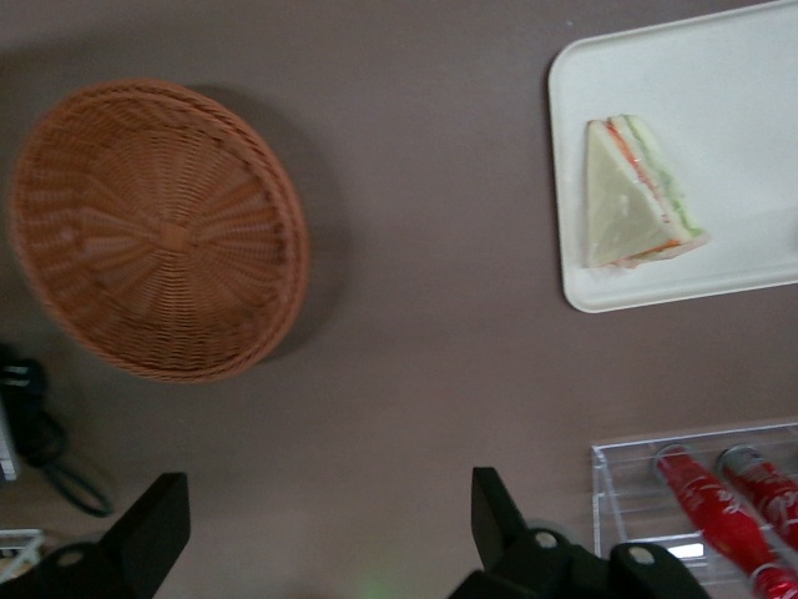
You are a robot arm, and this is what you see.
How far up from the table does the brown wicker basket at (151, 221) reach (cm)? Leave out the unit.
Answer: 6.1
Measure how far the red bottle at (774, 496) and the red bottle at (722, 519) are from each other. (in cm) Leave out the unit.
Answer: 7.9
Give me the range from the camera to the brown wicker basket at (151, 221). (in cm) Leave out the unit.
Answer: 49.8
